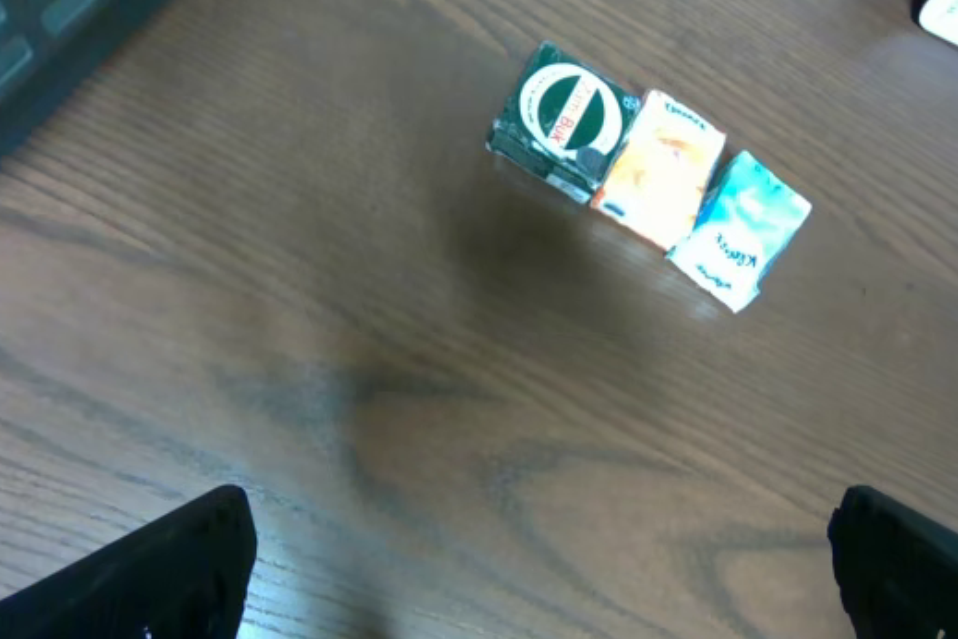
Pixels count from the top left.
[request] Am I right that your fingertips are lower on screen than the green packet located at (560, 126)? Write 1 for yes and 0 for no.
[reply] 1
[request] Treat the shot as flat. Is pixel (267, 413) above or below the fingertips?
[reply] above
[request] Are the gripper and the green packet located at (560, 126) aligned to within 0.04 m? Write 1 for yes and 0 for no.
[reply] 1
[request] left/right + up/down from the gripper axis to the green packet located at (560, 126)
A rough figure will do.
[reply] right by 0.01 m, up by 0.02 m
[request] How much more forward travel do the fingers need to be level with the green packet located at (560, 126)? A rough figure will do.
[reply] around 0.24 m
